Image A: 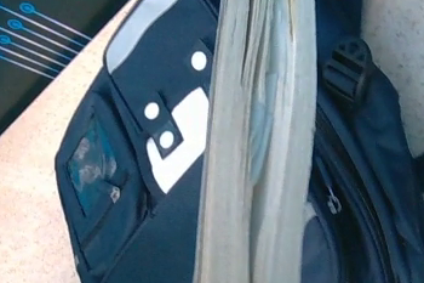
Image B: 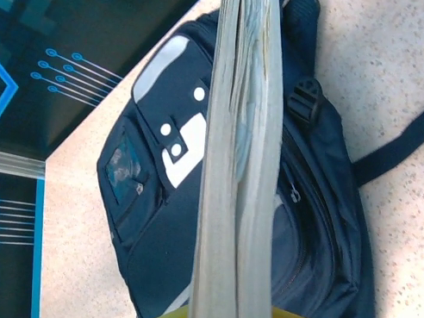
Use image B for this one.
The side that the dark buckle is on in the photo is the right.
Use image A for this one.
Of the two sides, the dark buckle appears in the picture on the right.
